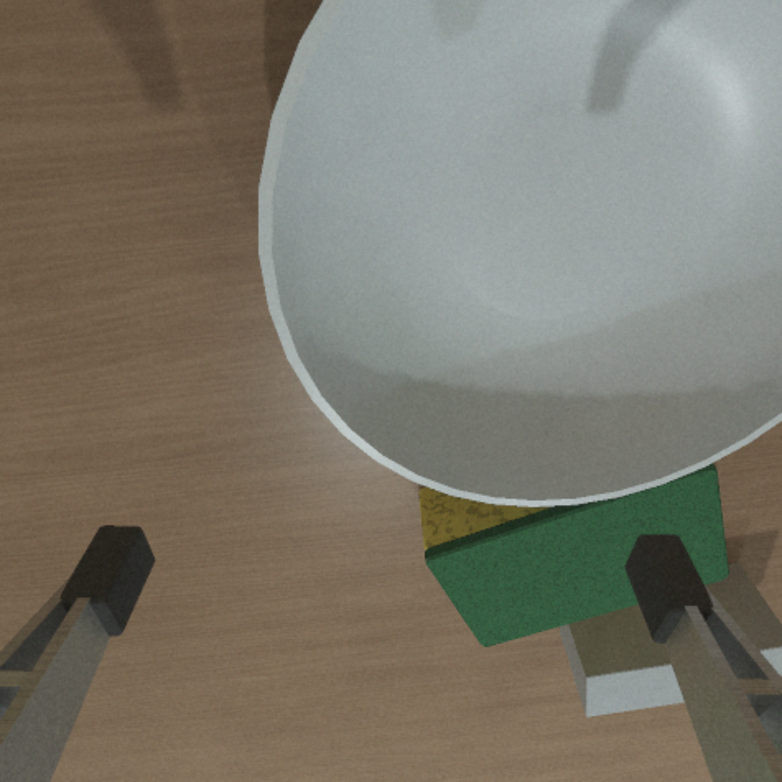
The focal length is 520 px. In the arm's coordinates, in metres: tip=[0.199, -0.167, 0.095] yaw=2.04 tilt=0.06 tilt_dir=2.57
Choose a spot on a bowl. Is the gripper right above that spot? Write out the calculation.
Bowl: at (590, 226)
Where the gripper would land: (384, 352)
Error right in the picture ≈ 0.064 m
Error up in the picture ≈ 0.036 m
Picture right, in the arm's axes = (cos(yaw), sin(yaw)) = (cos(2.04), sin(2.04)) = (-0.452, 0.892)
Picture up, in the arm's axes = (-sin(yaw), cos(yaw)) = (-0.892, -0.452)
Move = error right * picture right + error up * picture up = 0.064 * (-0.452, 0.892) + 0.036 * (-0.892, -0.452) = (-0.061, 0.041) m
Goal = tip + move = (0.199, -0.167) + (-0.061, 0.041) = (0.138, -0.126) m
Length of the move = sqrt((-0.061)^2 + 0.041^2) = 0.073 m
Lined up (within 0.02 m)? 0.073 >= 0.02, so no
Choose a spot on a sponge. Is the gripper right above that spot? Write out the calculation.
Sponge: at (562, 552)
Where the gripper would land: (384, 352)
Error right in the picture ≈ 0.066 m
Error up in the picture ≈ -0.075 m
Picture right, in the arm's axes = (cos(yaw), sin(yaw)) = (cos(2.04), sin(2.04)) = (-0.452, 0.892)
Picture up, in the arm's axes = (-sin(yaw), cos(yaw)) = (-0.892, -0.452)
Move = error right * picture right + error up * picture up = 0.066 * (-0.452, 0.892) + (-0.075) * (-0.892, -0.452) = (0.037, 0.093) m
Goal = tip + move = (0.199, -0.167) + (0.037, 0.093) = (0.236, -0.074) m
Length of the move = sqrt(0.037^2 + 0.093^2) = 0.100 m
Lined up (within 0.02 m)? 0.100 >= 0.02, so no
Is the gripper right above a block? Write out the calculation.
Block: at (642, 665)
Where the gripper would land: (384, 352)
Error right in the picture ≈ 0.118 m
Error up in the picture ≈ -0.150 m
Picture right, in the arm's axes = (cos(yaw), sin(yaw)) = (cos(2.04), sin(2.04)) = (-0.452, 0.892)
Picture up, in the arm's axes = (-sin(yaw), cos(yaw)) = (-0.892, -0.452)
Move = error right * picture right + error up * picture up = 0.118 * (-0.452, 0.892) + (-0.150) * (-0.892, -0.452) = (0.080, 0.173) m
Goal = tip + move = (0.199, -0.167) + (0.080, 0.173) = (0.279, 0.006) m
Length of the move = sqrt(0.080^2 + 0.173^2) = 0.191 m
Lined up (within 0.02 m)? 0.191 >= 0.02, so no
